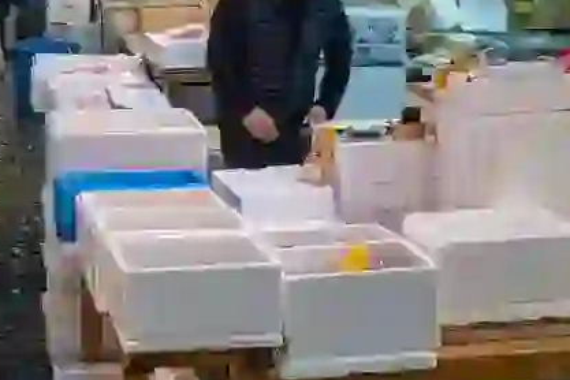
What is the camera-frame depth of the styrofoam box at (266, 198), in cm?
562.1
